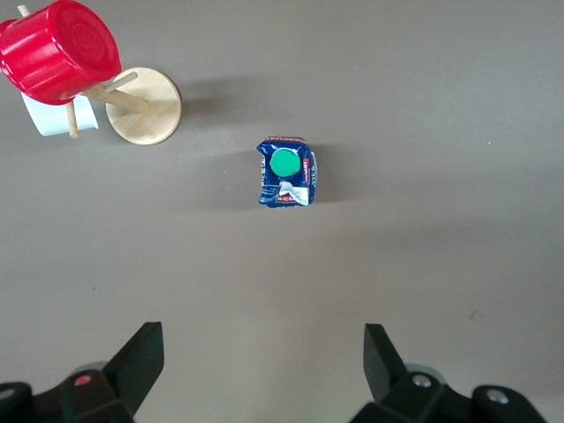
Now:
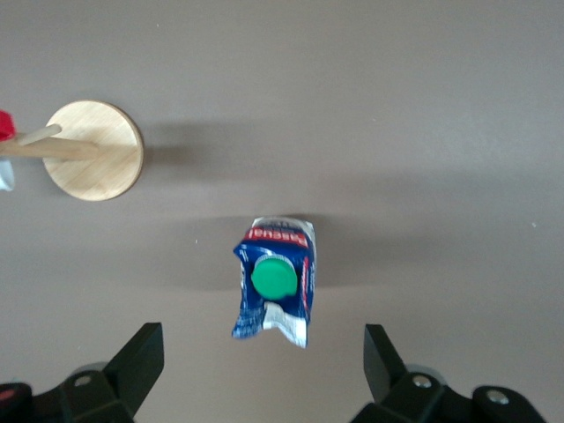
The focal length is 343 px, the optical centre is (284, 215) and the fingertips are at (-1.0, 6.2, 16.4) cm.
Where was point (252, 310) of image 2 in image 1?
[271, 185]
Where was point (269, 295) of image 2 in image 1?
[282, 174]
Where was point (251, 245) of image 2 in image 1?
[268, 144]
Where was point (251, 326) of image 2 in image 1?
[271, 196]
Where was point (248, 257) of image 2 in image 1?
[267, 151]
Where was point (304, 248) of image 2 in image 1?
[304, 144]
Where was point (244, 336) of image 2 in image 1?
[267, 202]
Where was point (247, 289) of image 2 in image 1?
[267, 172]
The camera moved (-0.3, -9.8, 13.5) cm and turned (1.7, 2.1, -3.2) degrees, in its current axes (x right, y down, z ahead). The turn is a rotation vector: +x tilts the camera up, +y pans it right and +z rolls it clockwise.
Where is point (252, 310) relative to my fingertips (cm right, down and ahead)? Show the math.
Match in image 1: (271, 185)
Lens distortion: small
Without the rotation = (271, 185) rotated by (-1.7, -2.1, 3.2) degrees = (260, 194)
Disparity in y = 194 - 310 = -116 px
Pixels from centre = 194 - 215 = -21 px
Depth = (focal length * move down - pixels from centre * move ahead) / disparity = (343 * (-9.8) - (-21) * 13.5) / (-116) = (-3361.4 - (-283.5)) / (-116) = -3077.9 / (-116) = 26.5 cm
Right of the camera = (x - centre x) * depth / focal length = (252 - 284) * 26.5 / 343 = -2.5 cm
Down from the camera = (y - centre y) * depth / focal length = (310 - 215) * 26.5 / 343 = 7.3 cm
From the fingertips = (right, down, depth) - fingertips = (-2.5, 7.3, 26.5) - (-1.0, 6.2, 16.4) = (-1.5, 1.1, 10.1) cm
Between the fingers? no
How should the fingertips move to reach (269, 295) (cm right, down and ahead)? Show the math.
Match in image 1: (282, 174)
Lens distortion: small
Without the rotation = (282, 174) rotated by (-1.7, -2.1, 3.2) degrees = (271, 184)
Disparity in y = 184 - 295 = -111 px
Pixels from centre = 184 - 215 = -31 px
Depth = (focal length * move down - pixels from centre * move ahead) / disparity = (343 * (-9.8) - (-31) * 13.5) / (-111) = (-3361.4 - (-418.5)) / (-111) = -2942.9 / (-111) = 26.5 cm
Right of the camera = (x - centre x) * depth / focal length = (269 - 284) * 26.5 / 343 = -1.2 cm
Down from the camera = (y - centre y) * depth / focal length = (295 - 215) * 26.5 / 343 = 6.2 cm
From the fingertips = (right, down, depth) - fingertips = (-1.2, 6.2, 26.5) - (-1.0, 6.2, 16.4) = (-0.2, 0.0, 10.1) cm
Between the fingers? no
